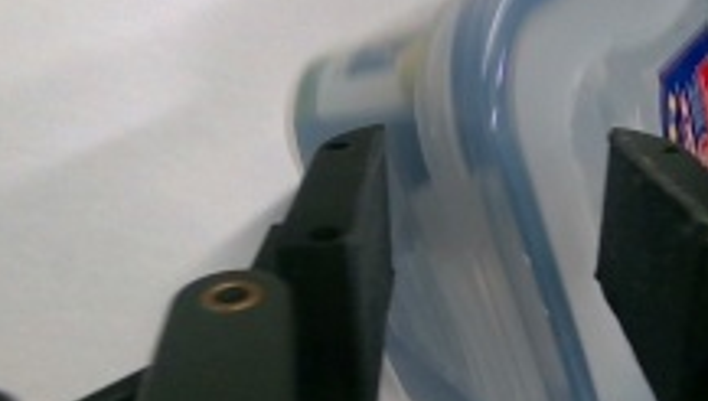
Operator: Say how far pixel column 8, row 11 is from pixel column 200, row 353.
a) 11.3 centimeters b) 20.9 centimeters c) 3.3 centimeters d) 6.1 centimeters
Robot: a
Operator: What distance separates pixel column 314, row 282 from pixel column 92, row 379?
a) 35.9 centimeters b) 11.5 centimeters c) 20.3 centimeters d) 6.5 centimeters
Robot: d
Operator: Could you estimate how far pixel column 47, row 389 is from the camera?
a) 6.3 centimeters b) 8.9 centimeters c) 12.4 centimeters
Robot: c
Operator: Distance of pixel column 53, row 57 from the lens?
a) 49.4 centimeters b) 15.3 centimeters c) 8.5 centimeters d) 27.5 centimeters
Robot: b
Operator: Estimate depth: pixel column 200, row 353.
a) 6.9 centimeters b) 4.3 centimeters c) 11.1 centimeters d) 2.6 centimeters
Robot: a
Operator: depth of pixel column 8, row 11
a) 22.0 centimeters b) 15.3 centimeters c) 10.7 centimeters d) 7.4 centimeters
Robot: b
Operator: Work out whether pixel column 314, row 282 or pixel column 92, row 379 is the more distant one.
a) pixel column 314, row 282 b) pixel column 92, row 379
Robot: b
